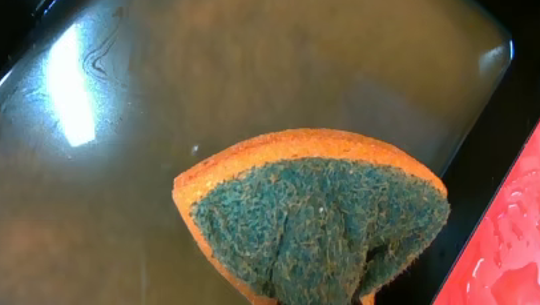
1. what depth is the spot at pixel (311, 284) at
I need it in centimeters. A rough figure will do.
Approx. 8 cm
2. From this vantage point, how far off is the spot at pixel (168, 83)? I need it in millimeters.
Approx. 182 mm
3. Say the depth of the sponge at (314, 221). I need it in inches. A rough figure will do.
Approx. 3 in
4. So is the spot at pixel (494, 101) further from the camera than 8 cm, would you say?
Yes
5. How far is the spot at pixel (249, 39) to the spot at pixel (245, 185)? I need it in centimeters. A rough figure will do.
Approx. 11 cm
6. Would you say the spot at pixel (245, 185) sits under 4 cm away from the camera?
No
